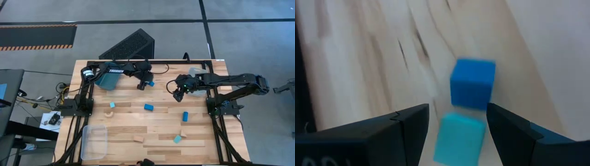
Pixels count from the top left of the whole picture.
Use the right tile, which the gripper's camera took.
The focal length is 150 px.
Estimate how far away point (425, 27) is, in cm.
14.0
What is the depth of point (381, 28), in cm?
15.3
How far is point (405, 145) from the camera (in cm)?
6.2
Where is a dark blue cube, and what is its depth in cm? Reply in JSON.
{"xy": [472, 83], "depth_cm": 10.4}
